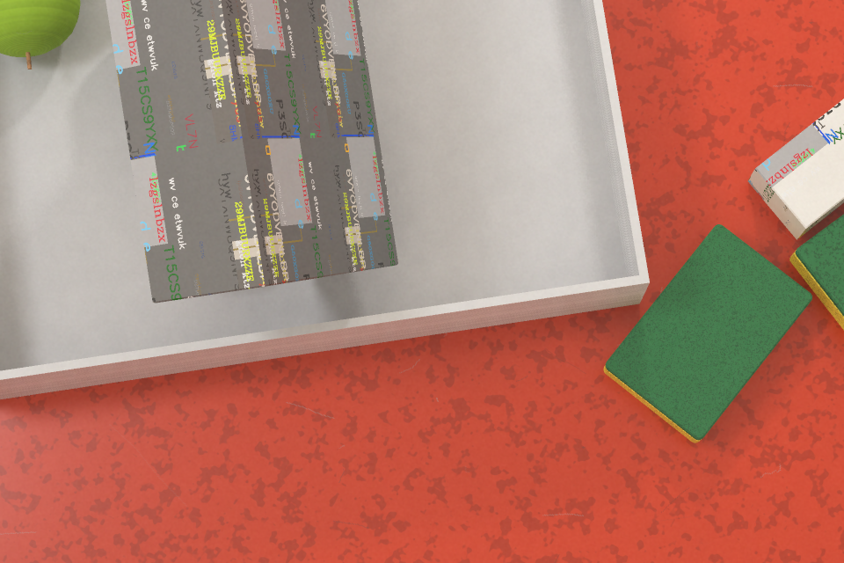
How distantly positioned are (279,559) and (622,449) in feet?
0.69

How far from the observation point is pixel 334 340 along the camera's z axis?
1.14 meters

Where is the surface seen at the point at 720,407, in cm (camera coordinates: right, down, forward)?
(17.2, 7.3, 113.1)

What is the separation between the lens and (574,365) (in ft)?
3.82

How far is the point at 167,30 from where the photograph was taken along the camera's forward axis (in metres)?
1.00

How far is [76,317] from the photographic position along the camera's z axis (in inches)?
46.28

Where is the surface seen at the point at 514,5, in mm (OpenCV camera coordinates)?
(57, -168, 1199)

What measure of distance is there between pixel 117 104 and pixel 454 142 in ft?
0.68

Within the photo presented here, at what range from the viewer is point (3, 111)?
1199 mm

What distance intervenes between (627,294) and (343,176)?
17.9 cm

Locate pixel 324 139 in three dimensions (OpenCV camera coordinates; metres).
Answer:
(-0.053, -0.077, 1.067)

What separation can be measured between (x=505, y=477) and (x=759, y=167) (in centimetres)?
23.4

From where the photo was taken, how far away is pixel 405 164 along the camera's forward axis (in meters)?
1.18

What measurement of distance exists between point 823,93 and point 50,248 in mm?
475

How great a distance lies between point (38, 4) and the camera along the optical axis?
114.4 cm

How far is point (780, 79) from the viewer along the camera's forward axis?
118.9 cm

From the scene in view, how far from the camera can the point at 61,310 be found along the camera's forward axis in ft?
3.86

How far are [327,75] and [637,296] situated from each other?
0.728 feet
